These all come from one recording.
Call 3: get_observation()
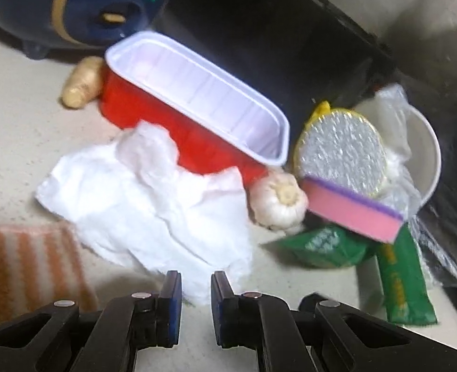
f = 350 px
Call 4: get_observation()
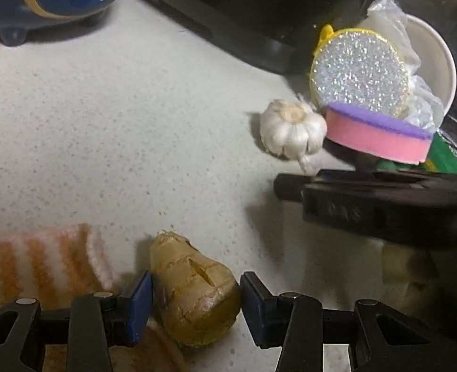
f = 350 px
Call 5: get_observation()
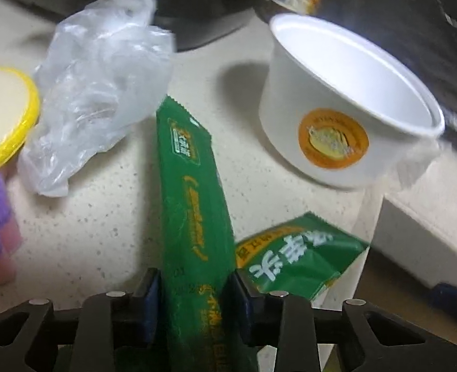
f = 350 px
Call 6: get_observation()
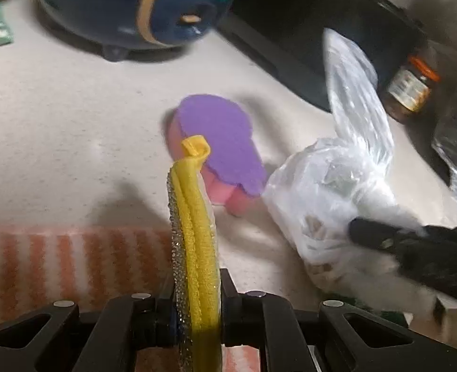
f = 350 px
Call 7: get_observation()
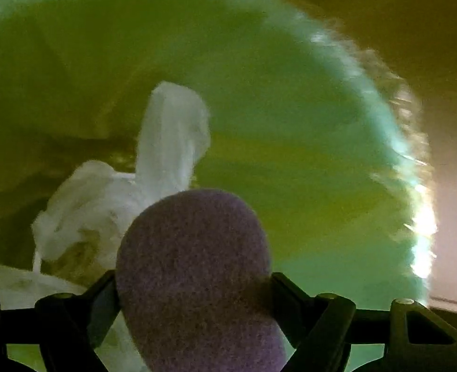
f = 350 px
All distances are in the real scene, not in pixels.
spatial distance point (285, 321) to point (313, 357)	0.05 metres
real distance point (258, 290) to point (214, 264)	0.02 metres
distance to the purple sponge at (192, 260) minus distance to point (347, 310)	0.03 metres
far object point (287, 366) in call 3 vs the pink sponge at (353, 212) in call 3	The pink sponge at (353, 212) in call 3
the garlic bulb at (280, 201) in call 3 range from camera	0.30 metres
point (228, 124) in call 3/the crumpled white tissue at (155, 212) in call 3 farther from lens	Point (228, 124) in call 3
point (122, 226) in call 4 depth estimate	0.19 metres
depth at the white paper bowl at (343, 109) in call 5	0.20 metres
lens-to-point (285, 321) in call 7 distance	0.12 metres
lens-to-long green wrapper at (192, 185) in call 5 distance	0.17 metres
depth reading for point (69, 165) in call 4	0.20 metres
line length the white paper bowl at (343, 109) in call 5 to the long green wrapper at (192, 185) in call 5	0.10 metres
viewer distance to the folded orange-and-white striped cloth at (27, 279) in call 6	0.17 metres
